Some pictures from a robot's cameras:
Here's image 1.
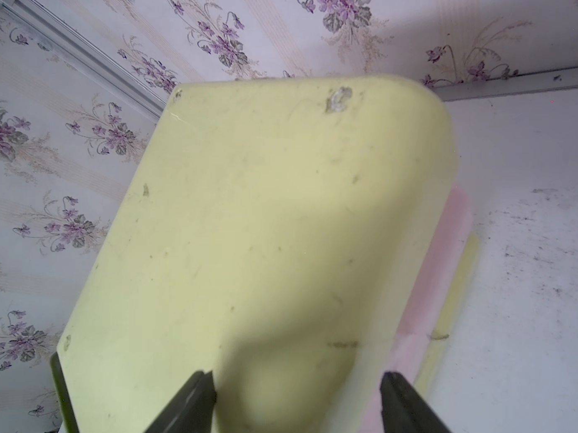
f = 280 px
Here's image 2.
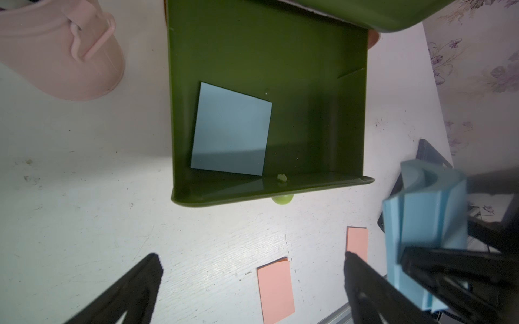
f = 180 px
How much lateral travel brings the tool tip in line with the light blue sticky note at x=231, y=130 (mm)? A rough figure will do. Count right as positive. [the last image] -25
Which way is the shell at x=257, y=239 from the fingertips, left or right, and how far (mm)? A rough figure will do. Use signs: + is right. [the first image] -14
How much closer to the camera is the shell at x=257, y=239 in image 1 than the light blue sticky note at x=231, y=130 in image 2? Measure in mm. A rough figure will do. 74
